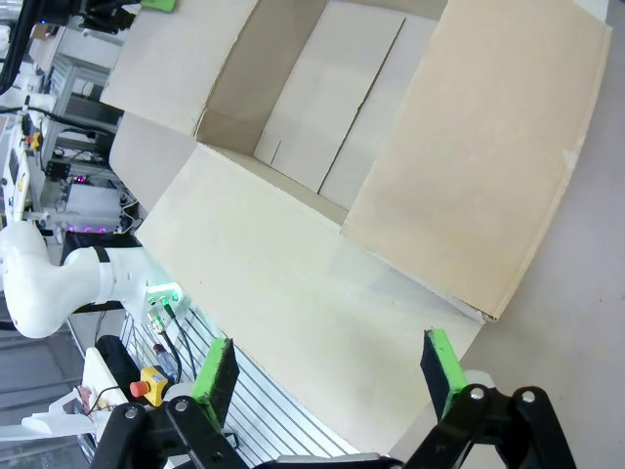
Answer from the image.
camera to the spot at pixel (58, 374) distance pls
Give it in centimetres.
I'd say 261.9 centimetres.
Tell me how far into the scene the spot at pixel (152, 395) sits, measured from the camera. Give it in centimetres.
Around 69.4 centimetres.
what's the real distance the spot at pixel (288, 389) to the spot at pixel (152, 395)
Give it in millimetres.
Straight line: 603 millimetres.
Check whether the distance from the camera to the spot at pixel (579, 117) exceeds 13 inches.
No
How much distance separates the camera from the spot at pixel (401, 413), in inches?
The depth is 8.7 inches.
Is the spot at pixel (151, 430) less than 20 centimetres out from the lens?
Yes
